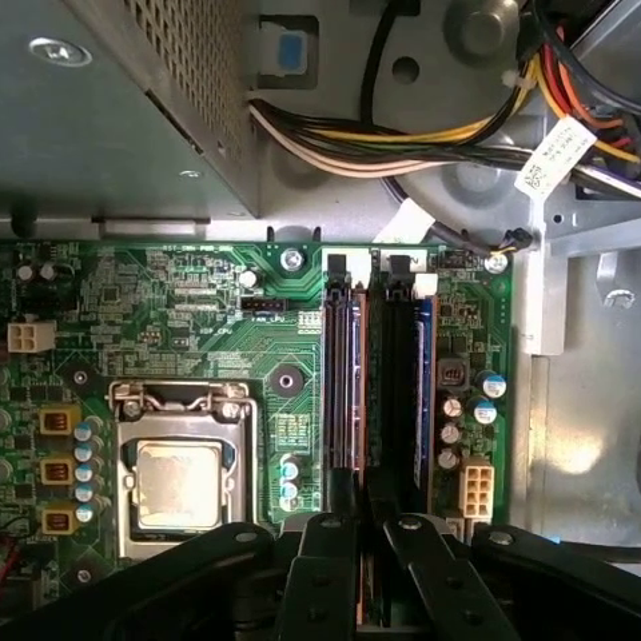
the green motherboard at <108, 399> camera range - 0.188 m.
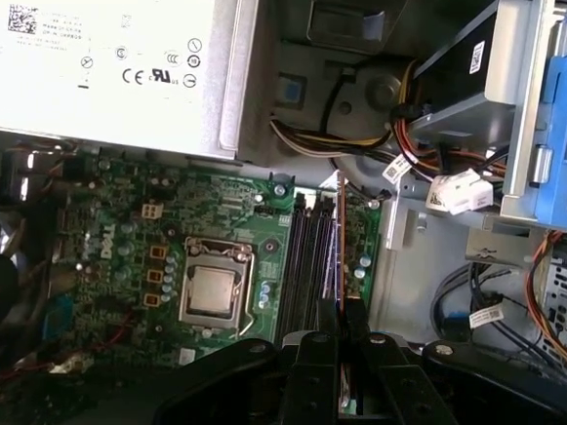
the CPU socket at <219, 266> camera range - 0.290 m.
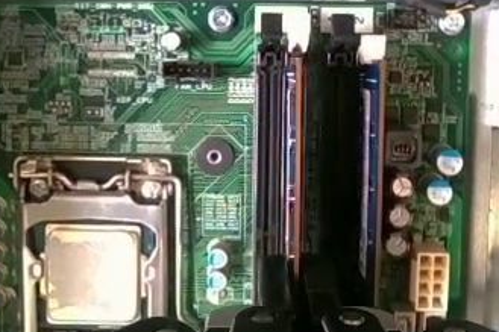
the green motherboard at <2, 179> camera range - 0.192 m.
